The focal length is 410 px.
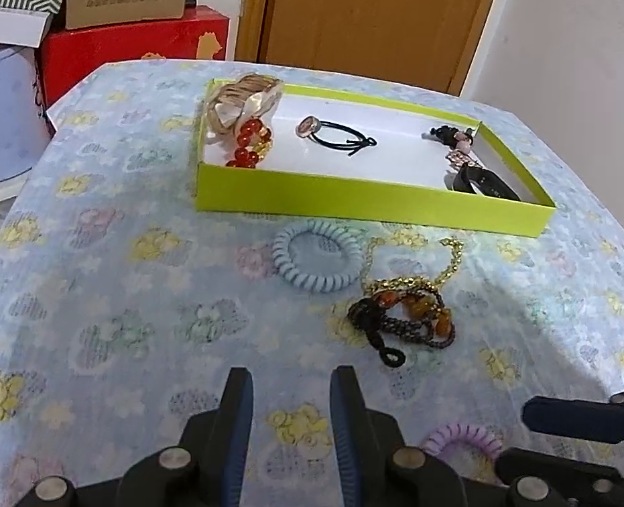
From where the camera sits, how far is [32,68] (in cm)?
57.4

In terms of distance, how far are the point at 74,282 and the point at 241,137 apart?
0.144 metres

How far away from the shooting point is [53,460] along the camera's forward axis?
12.4 centimetres

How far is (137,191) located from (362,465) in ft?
0.767

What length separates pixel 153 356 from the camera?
0.172 meters

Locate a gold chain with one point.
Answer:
(410,284)

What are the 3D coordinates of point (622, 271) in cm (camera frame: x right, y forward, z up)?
(30.9, 32.4, -1.3)

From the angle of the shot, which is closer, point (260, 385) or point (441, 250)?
point (260, 385)

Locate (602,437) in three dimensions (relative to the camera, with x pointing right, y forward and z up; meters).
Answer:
(0.136, 0.141, -0.082)

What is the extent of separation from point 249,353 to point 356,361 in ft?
0.168

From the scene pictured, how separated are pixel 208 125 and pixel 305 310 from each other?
0.520 feet

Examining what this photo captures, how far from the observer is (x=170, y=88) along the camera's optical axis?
1.269 feet

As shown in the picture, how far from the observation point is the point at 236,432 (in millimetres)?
88

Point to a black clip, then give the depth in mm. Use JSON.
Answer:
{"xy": [486, 184], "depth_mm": 340}

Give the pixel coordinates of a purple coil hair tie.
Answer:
(460, 439)

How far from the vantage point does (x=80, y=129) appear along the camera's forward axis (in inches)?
11.90

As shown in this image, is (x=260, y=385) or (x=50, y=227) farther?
(x=50, y=227)

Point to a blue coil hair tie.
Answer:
(320,256)

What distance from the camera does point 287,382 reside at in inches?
7.01

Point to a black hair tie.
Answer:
[339, 132]

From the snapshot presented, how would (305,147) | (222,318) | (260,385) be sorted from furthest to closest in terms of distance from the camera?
(305,147) → (222,318) → (260,385)

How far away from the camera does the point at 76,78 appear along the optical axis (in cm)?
67.1

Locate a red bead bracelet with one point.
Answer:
(252, 144)
